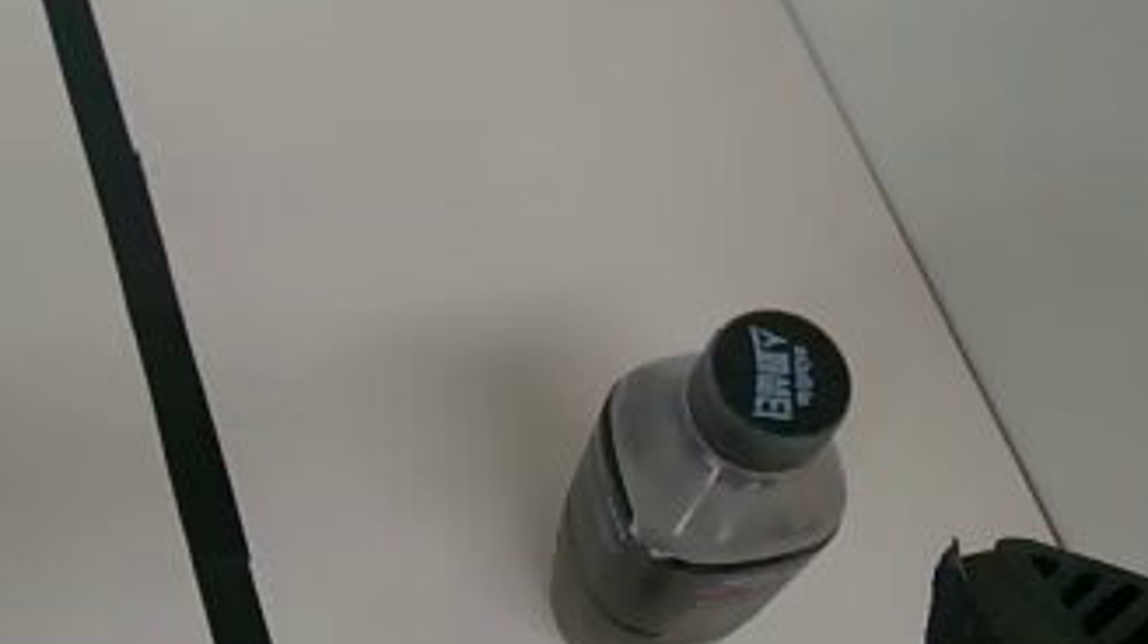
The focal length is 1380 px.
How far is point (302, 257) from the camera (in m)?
0.532
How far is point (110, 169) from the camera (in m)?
0.532
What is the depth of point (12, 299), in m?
0.502
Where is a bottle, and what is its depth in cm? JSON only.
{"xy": [708, 488], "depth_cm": 37.0}
